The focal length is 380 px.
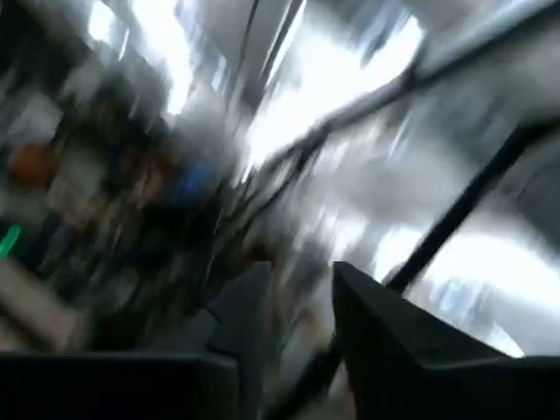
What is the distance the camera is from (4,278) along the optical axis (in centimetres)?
76.6

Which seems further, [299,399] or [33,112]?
[33,112]

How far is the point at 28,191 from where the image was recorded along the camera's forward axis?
3.53m

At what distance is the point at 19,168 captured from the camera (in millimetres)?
3546

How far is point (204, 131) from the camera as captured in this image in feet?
11.21

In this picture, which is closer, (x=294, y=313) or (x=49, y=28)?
(x=294, y=313)

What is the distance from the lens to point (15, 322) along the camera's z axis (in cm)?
67.8

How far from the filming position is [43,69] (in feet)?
12.10

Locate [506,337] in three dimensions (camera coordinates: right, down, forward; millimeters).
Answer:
(1582, 892, 2637)

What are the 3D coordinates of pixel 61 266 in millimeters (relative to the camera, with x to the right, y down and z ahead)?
(-1366, 354, 2312)

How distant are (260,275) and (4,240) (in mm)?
2387

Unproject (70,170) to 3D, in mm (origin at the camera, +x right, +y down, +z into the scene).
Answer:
(-2035, -379, 3612)

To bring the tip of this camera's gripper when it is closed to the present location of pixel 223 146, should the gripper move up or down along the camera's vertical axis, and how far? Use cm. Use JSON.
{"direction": "up", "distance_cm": 58.9}

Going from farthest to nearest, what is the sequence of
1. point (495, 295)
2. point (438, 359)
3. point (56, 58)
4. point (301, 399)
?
point (56, 58)
point (495, 295)
point (301, 399)
point (438, 359)

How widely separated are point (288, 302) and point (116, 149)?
2217 millimetres

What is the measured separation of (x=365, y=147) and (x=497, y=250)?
1.21 metres

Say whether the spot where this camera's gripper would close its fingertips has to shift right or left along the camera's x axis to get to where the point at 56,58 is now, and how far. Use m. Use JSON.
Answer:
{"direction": "left", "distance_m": 2.236}

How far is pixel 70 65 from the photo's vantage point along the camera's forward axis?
3.70 m

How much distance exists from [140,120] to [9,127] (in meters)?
1.29

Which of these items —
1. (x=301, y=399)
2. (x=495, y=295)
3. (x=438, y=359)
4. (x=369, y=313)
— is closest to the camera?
(x=438, y=359)

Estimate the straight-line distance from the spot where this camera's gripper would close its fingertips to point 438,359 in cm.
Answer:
5.6

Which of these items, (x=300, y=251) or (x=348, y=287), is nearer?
(x=348, y=287)

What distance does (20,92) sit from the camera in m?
3.65

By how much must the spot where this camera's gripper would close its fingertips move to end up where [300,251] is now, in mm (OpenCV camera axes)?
(169, 342, 3191)

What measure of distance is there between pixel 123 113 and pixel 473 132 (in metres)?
3.08

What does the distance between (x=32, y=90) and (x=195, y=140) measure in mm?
1775

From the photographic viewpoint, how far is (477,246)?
2648 mm
